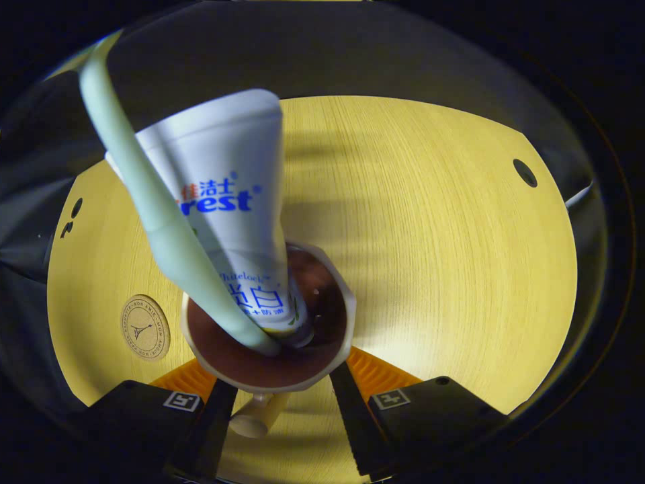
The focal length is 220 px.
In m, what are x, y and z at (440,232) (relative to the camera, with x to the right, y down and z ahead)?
(0.112, -0.011, 0.183)

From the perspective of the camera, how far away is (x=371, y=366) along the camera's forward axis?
0.098 meters

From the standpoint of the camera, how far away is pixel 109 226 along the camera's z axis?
20.1 cm

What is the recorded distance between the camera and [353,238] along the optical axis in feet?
0.604

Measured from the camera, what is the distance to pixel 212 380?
0.075 meters

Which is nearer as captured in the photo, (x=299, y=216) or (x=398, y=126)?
(x=299, y=216)

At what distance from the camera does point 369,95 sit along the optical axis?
238 millimetres

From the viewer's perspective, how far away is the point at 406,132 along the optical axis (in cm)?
22.2

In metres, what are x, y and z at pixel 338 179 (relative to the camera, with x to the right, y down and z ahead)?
(0.017, -0.068, 0.202)

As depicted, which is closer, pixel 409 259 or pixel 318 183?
pixel 409 259

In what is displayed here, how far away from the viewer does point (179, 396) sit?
1.96 inches

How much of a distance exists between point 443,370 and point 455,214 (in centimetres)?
16.8

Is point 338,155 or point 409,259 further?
point 338,155

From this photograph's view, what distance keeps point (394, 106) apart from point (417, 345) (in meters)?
0.325

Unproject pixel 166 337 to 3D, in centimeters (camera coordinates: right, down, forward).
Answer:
(-15.3, 11.1, 15.7)

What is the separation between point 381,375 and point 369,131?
262mm

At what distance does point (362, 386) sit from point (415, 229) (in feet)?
0.496

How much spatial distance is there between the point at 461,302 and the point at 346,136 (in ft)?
0.746

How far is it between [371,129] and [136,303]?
1.188 ft

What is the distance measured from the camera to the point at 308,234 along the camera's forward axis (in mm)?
187

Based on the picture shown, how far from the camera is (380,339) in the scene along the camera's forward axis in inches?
6.19
